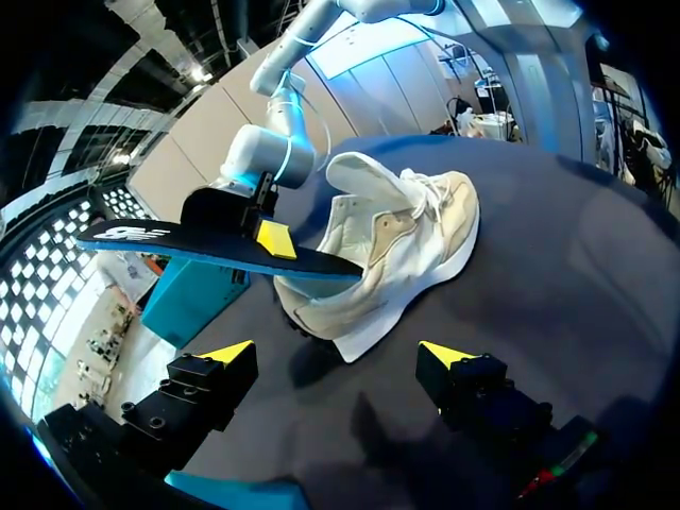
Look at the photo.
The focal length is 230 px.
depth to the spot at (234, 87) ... 1.5 meters
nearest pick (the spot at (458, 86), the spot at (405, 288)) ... The spot at (405, 288)
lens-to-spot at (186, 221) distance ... 0.2 meters
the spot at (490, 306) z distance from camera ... 0.2 meters
